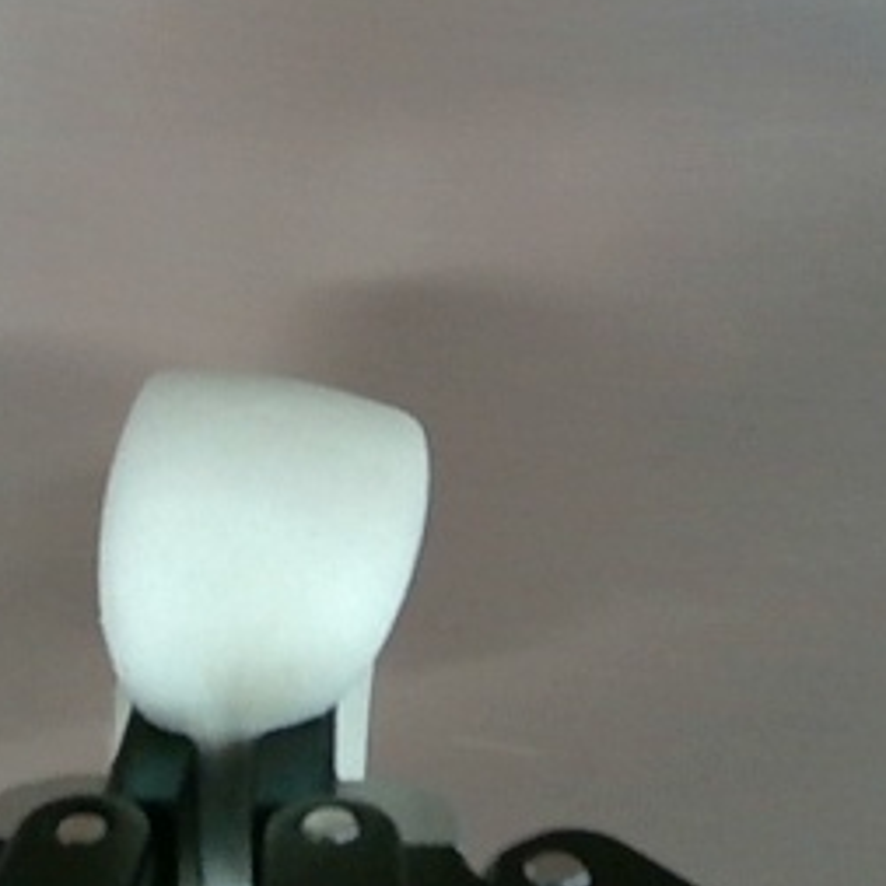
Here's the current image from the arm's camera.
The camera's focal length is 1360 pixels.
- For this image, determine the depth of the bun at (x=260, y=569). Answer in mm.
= 137
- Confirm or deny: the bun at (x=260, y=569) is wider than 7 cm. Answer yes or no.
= no
